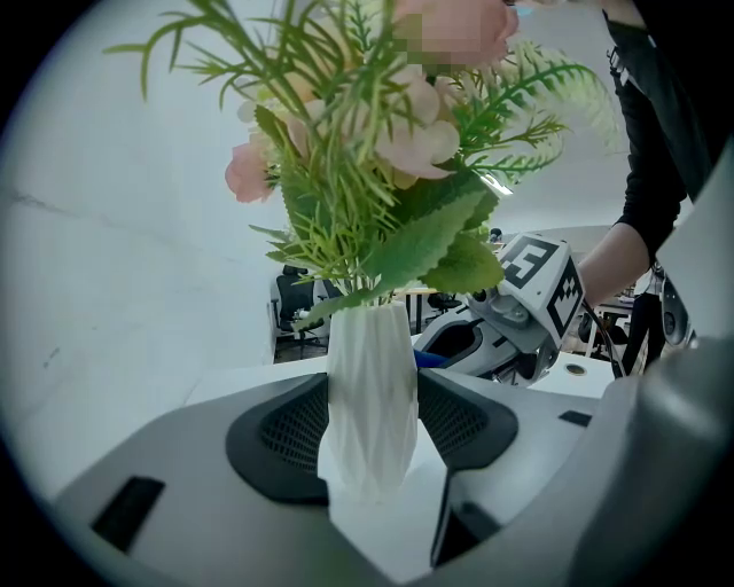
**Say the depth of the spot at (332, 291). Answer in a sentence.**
Judging by eye, the spot at (332, 291) is 2.366 meters from the camera.

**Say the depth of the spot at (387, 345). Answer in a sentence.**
Judging by eye, the spot at (387, 345) is 0.097 meters from the camera.

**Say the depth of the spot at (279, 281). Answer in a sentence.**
Judging by eye, the spot at (279, 281) is 2.066 meters from the camera.

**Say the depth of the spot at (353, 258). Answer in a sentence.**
Judging by eye, the spot at (353, 258) is 0.095 meters from the camera.

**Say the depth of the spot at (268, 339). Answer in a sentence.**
Judging by eye, the spot at (268, 339) is 1.594 meters from the camera.

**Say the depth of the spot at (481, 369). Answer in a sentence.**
Judging by eye, the spot at (481, 369) is 0.116 meters from the camera.

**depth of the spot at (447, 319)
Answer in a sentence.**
The distance from the camera to the spot at (447, 319) is 0.187 meters.

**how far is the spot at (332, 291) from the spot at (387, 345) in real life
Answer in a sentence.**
The distance separating the spot at (387, 345) and the spot at (332, 291) is roughly 2.331 meters.

